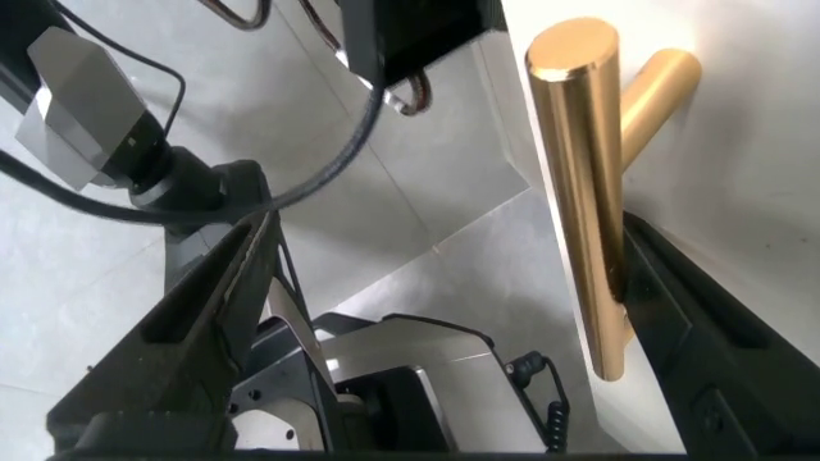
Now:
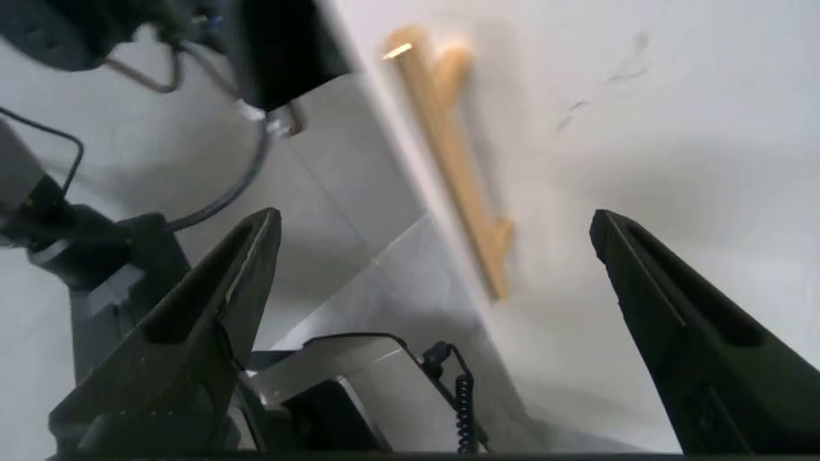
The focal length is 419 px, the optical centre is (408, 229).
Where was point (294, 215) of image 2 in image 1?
[388, 173]
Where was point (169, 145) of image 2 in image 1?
[269, 86]
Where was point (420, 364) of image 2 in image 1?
[508, 373]
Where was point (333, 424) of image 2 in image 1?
[404, 414]
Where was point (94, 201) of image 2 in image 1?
[196, 140]
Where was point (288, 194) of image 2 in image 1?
[386, 150]
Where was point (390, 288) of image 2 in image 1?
[476, 262]
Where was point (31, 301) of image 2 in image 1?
[132, 231]
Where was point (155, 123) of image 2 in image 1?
[257, 61]
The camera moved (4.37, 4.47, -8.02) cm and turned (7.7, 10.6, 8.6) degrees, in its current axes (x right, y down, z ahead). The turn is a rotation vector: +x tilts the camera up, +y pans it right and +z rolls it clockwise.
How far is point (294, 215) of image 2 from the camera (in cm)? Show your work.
In image 1: (388, 173)
Lens distortion: small
With the camera's turn undone = (388, 173) rotated by (-7.7, -10.6, -8.6) degrees = (305, 238)
Shift in y = 238 - 215 = 23 px
Pixels from centre = 238 - 229 = 9 px
Depth = (focal length * move down - pixels from centre * move ahead) / shift = (419 * 4.47 - 9 * (-8.02)) / 23 = (1872.93 - (-72.18)) / 23 = 1945.11 / 23 = 84.6 cm
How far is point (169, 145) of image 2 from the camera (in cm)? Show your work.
In image 1: (269, 86)
Lens distortion: small
With the camera's turn undone = (269, 86) rotated by (-7.7, -10.6, -8.6) degrees = (166, 166)
Shift in y = 166 - 145 = 21 px
Pixels from centre = 166 - 229 = -63 px
Depth = (focal length * move down - pixels from centre * move ahead) / shift = (419 * 4.47 - (-63) * (-8.02)) / 21 = (1872.93 - 505.26) / 21 = 1367.67 / 21 = 65.1 cm
